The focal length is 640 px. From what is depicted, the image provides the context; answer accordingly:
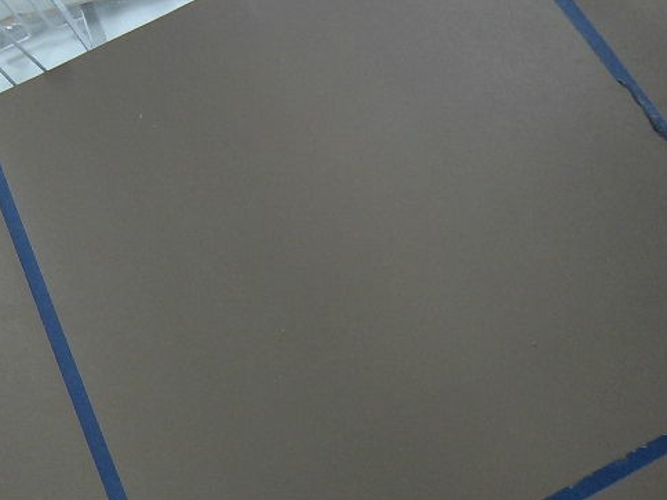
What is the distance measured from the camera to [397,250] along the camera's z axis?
407 millimetres

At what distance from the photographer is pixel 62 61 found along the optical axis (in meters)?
0.545

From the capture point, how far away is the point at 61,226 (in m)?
0.422

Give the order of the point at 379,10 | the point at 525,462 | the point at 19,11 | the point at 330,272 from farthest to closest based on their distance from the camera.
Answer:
the point at 19,11
the point at 379,10
the point at 330,272
the point at 525,462

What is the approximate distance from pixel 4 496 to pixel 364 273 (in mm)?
255

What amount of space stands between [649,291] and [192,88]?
32.4 cm

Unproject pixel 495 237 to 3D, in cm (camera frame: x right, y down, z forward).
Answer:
(10.1, -0.8, 40.6)

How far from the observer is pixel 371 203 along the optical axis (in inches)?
16.38

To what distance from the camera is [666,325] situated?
387mm

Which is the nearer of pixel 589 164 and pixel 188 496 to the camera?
pixel 188 496

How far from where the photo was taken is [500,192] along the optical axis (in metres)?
0.414

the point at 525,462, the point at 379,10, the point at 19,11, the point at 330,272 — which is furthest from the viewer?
the point at 19,11

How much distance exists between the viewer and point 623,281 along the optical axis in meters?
0.395

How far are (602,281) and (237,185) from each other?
237 mm

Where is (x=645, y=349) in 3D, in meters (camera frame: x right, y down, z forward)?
(0.183, 0.058, 0.384)

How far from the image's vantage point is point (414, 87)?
43.6cm

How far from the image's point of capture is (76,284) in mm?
410

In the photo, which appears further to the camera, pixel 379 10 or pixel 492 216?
pixel 379 10

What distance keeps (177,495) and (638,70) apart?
0.398m

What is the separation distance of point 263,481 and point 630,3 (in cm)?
39.7

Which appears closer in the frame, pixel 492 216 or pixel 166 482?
pixel 166 482

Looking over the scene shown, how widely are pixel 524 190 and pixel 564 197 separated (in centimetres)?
2.5

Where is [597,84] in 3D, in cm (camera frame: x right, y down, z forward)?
(17.4, -11.0, 43.1)
